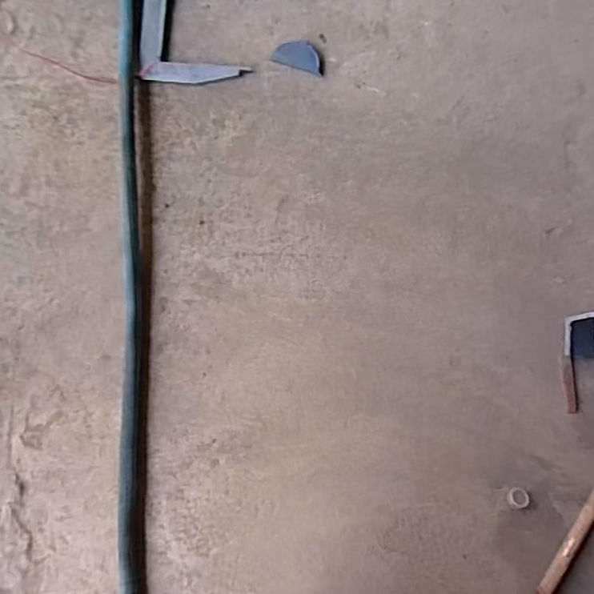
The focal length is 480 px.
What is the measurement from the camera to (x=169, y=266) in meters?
0.528

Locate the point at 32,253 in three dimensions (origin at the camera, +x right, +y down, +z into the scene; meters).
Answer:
(-0.296, -0.049, 0.534)

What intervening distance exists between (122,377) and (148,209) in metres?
0.187

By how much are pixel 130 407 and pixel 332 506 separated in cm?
24.0

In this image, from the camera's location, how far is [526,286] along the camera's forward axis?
50.4 cm

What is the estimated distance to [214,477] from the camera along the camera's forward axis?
0.516 metres

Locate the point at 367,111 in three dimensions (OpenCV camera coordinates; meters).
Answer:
(0.077, -0.205, 0.527)

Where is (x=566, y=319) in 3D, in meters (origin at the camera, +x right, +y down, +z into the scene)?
(0.281, 0.024, 0.498)

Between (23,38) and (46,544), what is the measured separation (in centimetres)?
56.2

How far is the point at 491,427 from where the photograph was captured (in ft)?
1.658

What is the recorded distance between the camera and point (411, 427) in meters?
0.511

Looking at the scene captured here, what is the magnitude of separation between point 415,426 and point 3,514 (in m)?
0.456

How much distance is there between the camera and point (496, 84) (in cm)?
51.5

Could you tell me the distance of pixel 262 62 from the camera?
20.84 inches

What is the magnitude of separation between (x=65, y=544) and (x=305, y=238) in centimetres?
42.1

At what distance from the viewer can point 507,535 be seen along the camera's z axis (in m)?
0.500

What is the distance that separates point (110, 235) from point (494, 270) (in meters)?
0.425

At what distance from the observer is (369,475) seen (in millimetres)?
512
